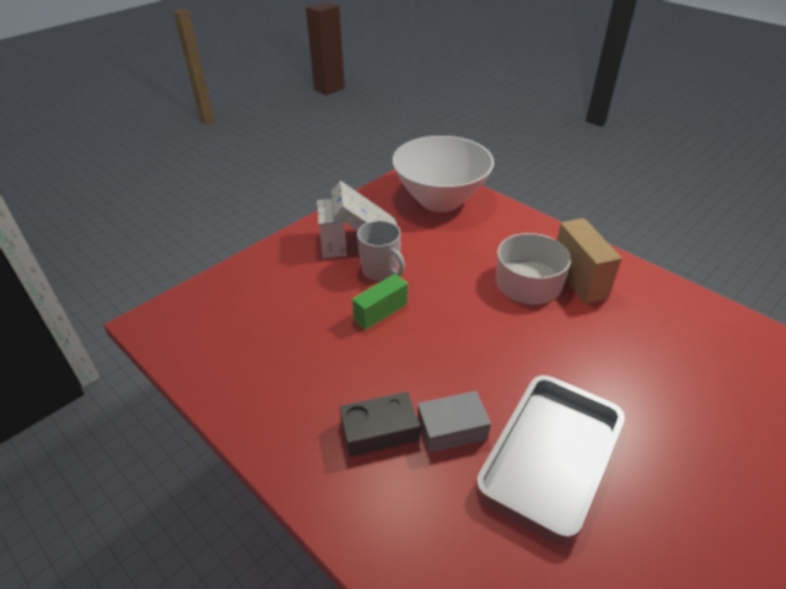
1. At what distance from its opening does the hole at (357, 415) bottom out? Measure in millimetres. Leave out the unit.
6
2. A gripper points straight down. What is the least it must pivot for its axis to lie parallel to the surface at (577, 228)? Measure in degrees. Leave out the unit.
89
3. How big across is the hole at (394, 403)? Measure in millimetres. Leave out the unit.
16
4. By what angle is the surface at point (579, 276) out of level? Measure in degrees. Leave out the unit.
90
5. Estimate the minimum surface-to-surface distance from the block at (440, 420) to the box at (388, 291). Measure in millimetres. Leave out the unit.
196
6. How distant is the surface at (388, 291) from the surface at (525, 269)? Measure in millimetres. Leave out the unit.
279
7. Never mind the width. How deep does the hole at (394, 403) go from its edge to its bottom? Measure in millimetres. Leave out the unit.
3
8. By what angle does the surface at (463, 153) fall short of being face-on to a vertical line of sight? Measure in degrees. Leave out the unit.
63
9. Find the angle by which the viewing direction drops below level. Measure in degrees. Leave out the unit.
42
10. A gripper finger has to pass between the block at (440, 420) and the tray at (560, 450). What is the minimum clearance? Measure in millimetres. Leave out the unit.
17
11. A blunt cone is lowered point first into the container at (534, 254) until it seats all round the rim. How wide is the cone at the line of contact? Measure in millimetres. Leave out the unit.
121
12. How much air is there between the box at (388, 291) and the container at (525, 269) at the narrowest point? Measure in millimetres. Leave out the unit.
167
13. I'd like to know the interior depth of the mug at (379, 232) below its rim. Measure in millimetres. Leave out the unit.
81
